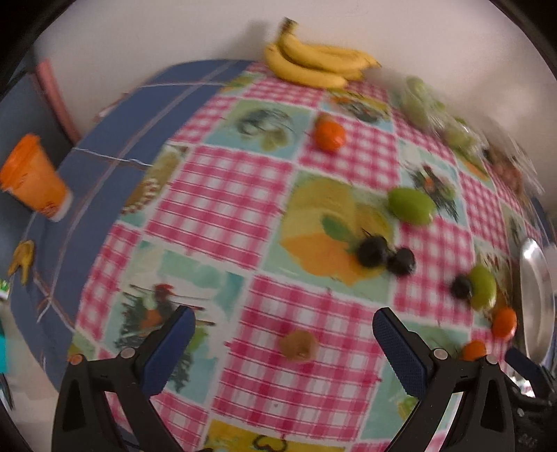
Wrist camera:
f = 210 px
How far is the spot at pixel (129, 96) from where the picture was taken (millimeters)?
309 mm
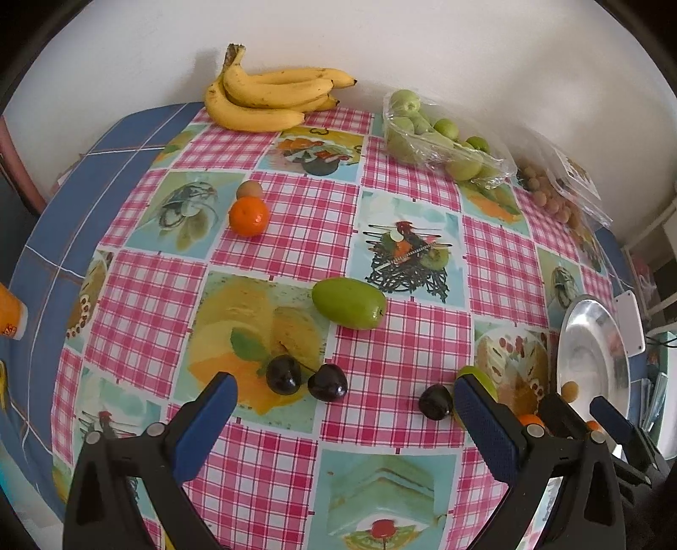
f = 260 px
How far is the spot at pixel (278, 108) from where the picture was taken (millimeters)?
271 mm
